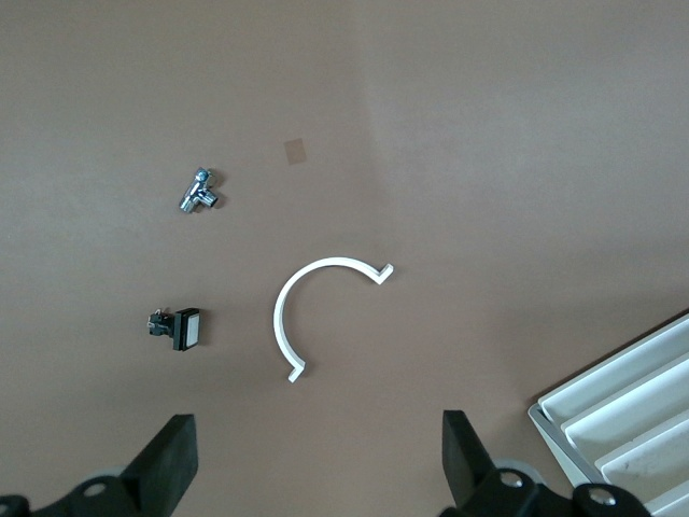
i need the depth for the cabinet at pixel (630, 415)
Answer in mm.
Around 477 millimeters.
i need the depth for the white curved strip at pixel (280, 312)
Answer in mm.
Around 539 millimeters.
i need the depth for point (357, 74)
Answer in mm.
Around 521 millimeters.
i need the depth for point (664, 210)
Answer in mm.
Around 534 millimeters.
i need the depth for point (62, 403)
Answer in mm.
Around 567 millimeters.
